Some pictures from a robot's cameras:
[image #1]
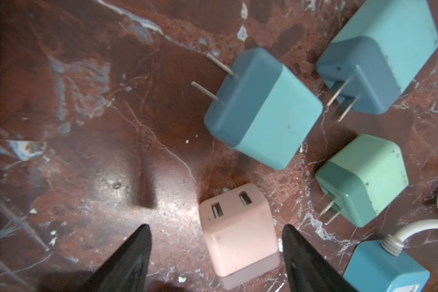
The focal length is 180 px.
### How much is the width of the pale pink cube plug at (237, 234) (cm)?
~4.0 cm

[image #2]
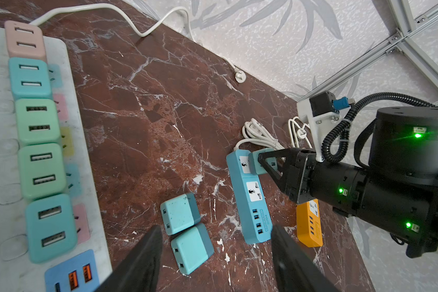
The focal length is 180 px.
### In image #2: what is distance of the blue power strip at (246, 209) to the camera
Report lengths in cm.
~31.2 cm

